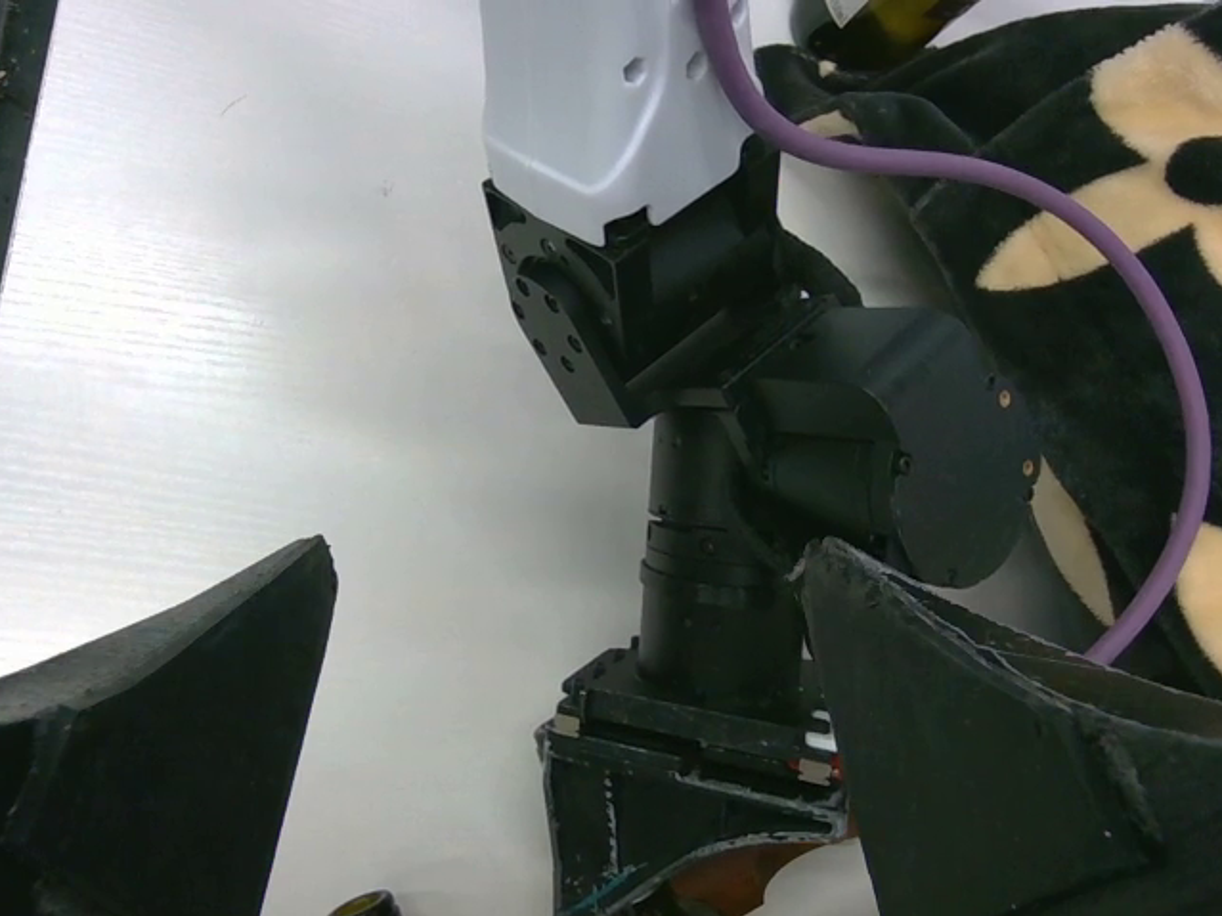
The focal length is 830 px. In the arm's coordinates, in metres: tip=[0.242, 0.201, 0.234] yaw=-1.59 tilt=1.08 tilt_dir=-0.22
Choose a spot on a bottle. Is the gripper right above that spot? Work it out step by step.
Bottle: pixel (874, 39)
Spot straight below the gripper: (391, 578)
Error right in the picture ≈ 0.237 m
Error up in the picture ≈ 0.285 m
Picture right, in the arm's axes = (cos(yaw), sin(yaw)) = (cos(-1.59), sin(-1.59)) = (-0.019, -1.000)
Picture up, in the arm's axes = (-sin(yaw), cos(yaw)) = (1.000, -0.019)
Move = error right · picture right + error up · picture up = 0.237 · (-0.019, -1.000) + 0.285 · (1.000, -0.019) = (0.280, -0.242) m
New position = tip + move = (0.242, 0.201) + (0.280, -0.242) = (0.522, -0.041) m
Distance to move = √(0.280² + (-0.242)²) = 0.370 m
Lined up (within 0.02 m)? 0.370 ≥ 0.02, so no
